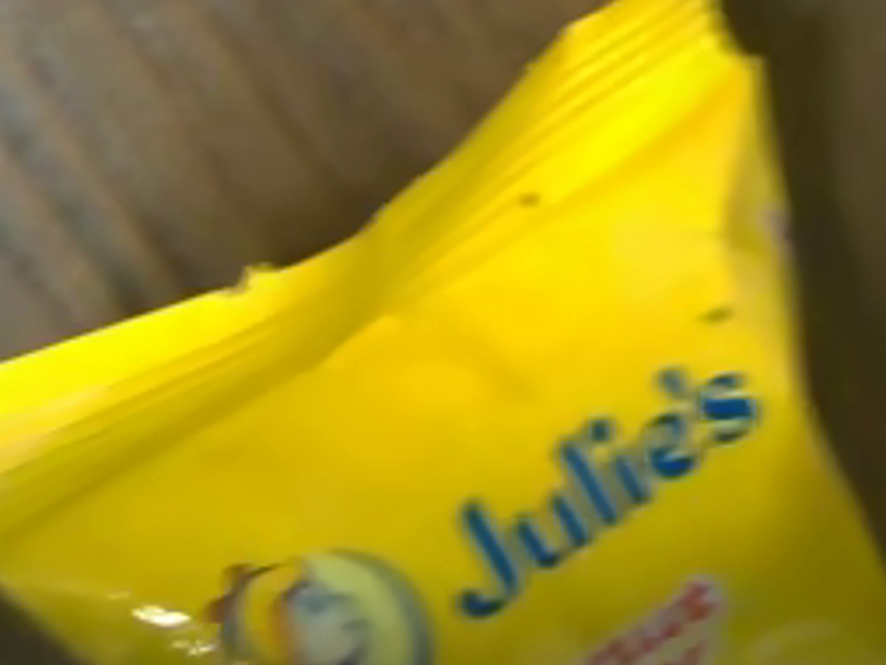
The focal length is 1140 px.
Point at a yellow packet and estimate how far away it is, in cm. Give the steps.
Location: (407, 502)
Endpoints: (87, 657), (814, 426)
Size in the image = sqrt((814 - 87)**2 + (657 - 426)**2) = 763 px
Actual size ~ 5.2 cm
Depth = focal length * actual size / size in the image = 1140 * 5.2 / 763 = 7.8 cm
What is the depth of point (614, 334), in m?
0.077
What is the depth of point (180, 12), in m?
0.098
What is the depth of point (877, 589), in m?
0.088
